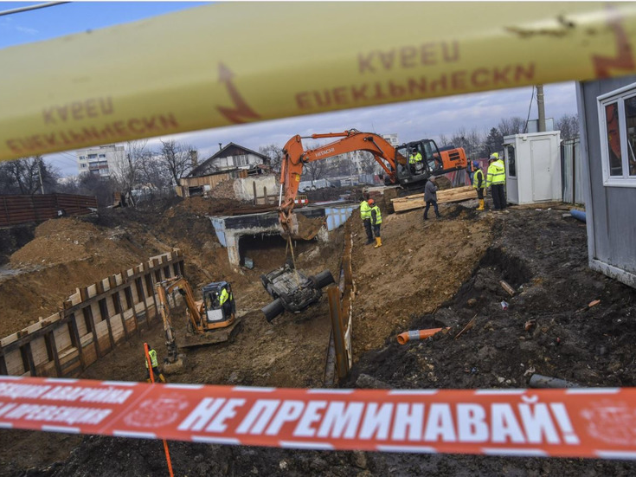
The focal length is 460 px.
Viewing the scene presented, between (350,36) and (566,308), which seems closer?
(350,36)

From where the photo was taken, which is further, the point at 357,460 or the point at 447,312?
the point at 447,312

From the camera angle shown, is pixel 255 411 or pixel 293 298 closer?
pixel 255 411

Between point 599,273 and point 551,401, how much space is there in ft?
17.1

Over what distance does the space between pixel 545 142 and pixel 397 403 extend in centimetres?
1355

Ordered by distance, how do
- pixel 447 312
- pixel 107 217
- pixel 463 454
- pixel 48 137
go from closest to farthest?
pixel 48 137
pixel 463 454
pixel 447 312
pixel 107 217

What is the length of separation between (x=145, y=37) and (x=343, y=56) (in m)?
1.04

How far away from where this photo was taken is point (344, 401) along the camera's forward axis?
7.37ft

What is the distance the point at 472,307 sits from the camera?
7.77m

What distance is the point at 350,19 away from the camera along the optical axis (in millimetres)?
2051

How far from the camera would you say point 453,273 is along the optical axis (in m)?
9.78

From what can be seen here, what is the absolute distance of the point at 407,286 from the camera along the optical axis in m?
10.1

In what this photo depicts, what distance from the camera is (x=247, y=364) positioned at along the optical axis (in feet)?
33.5

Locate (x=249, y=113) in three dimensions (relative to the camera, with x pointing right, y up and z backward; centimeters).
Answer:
(-33, 60, -220)

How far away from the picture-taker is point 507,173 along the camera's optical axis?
48.7 feet

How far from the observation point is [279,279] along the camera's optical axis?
39.1 feet

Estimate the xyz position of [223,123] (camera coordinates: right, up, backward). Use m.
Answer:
(-0.47, 0.57, -2.29)

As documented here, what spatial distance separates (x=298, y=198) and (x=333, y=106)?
75.9 ft

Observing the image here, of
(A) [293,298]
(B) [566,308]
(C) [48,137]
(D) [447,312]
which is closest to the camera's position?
(C) [48,137]

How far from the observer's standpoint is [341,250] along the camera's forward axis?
2058cm

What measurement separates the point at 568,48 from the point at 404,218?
52.1ft

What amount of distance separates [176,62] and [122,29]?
1.50ft

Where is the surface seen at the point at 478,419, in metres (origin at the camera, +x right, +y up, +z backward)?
(0.70, -0.79, -2.00)
